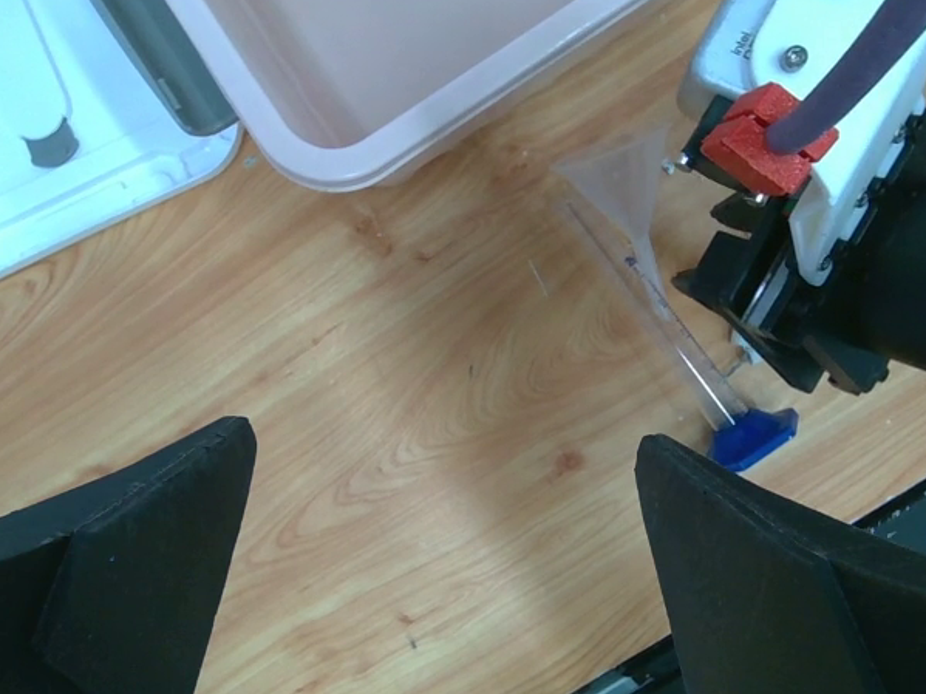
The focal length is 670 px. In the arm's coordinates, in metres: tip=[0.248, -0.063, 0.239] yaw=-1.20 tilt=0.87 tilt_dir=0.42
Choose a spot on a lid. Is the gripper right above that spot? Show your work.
Lid: pixel (6, 139)
Where the gripper would land: (468, 384)
Error right in the picture ≈ -0.266 m
Error up in the picture ≈ 0.136 m
Picture right, in the arm's axes = (cos(yaw), sin(yaw)) = (cos(-1.20), sin(-1.20)) = (0.362, -0.932)
Picture up, in the arm's axes = (-sin(yaw), cos(yaw)) = (0.932, 0.362)
Move = error right × picture right + error up × picture up = -0.266 × (0.362, -0.932) + 0.136 × (0.932, 0.362) = (0.030, 0.297) m
New position = tip + move = (0.248, -0.063) + (0.030, 0.297) = (0.278, 0.234) m
Distance to move = √(0.030² + 0.297²) = 0.299 m
Lined up (within 0.02 m)? 0.299 ≥ 0.02, so no
